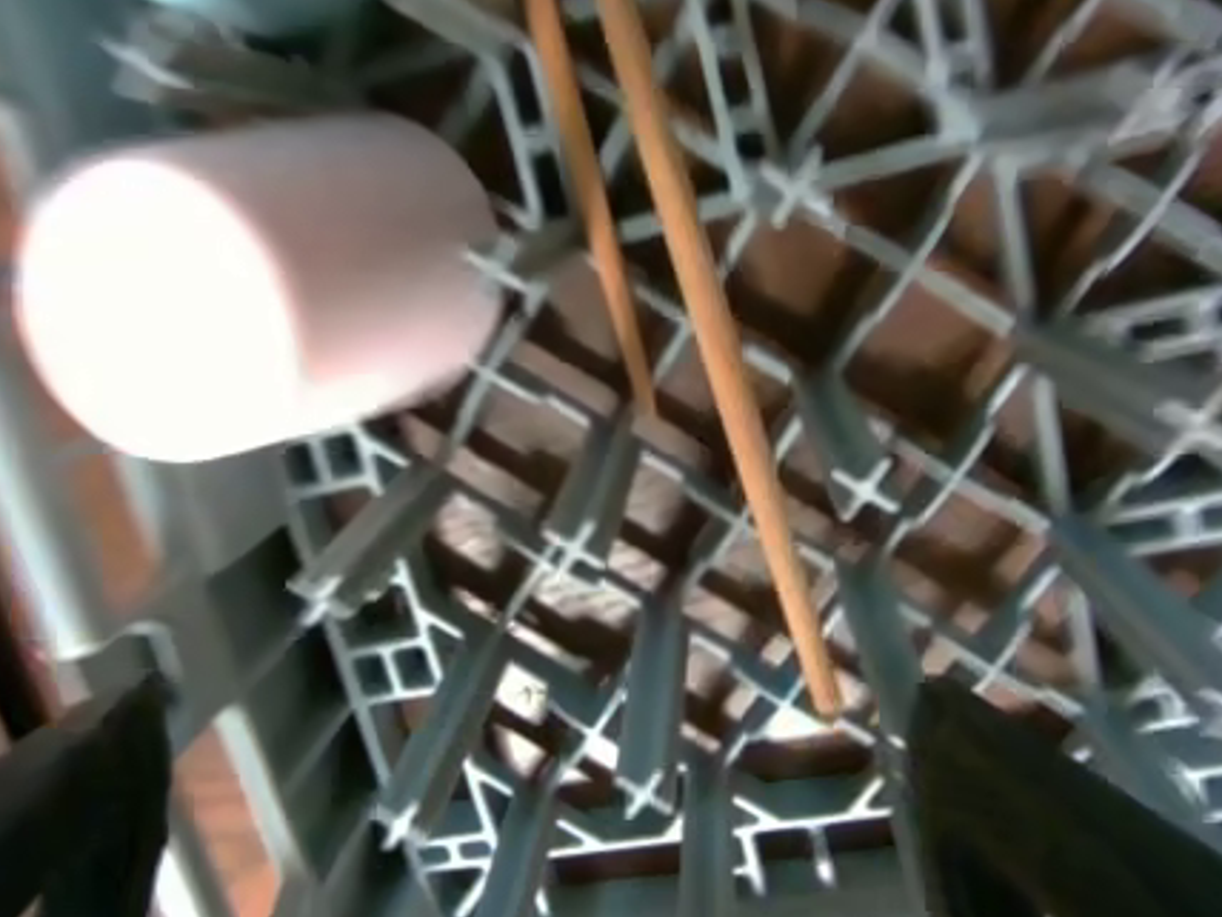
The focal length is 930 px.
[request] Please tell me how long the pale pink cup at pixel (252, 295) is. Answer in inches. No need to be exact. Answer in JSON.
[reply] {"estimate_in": 4}
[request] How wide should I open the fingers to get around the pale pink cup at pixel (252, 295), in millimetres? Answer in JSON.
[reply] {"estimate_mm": 59}
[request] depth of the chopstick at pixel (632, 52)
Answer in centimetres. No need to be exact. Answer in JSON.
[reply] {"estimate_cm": 19}
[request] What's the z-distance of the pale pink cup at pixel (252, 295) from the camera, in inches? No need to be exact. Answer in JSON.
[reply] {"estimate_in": 6}
